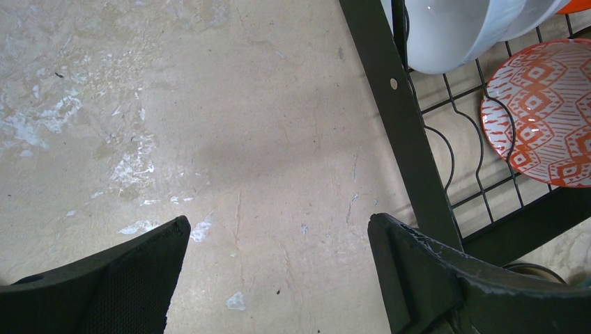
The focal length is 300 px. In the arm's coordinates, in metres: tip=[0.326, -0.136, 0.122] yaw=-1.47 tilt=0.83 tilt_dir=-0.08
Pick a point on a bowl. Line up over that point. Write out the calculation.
Bowl: pixel (528, 21)
Spot straight below the gripper: (265, 196)
Gap right in the image ~ 0.177 m
Gap up in the image ~ 0.129 m
Image right, in the arm's axes = (cos(yaw), sin(yaw)) = (cos(-1.47), sin(-1.47)) = (0.101, -0.995)
Image up, in the arm's axes = (-sin(yaw), cos(yaw)) = (0.995, 0.101)
Move = gap right * image right + gap up * image up = 0.177 * (0.101, -0.995) + 0.129 * (0.995, 0.101) = (0.146, -0.163) m
Goal = tip + move = (0.326, -0.136) + (0.146, -0.163) = (0.472, -0.299) m
Length of the move = sqrt(0.146**2 + (-0.163)**2) = 0.219 m
Lined up before the move (within 0.02 m)? 0.219 >= 0.02, so no
